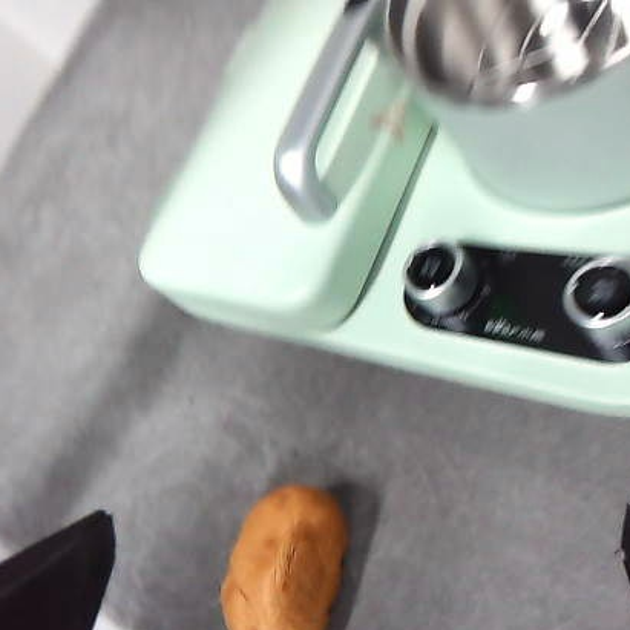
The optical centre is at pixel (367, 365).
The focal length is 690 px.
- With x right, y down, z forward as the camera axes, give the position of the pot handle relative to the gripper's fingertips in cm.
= (-3.4, -12.0, 22.9)
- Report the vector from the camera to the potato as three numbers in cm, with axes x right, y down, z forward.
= (-4.2, 10.8, 34.5)
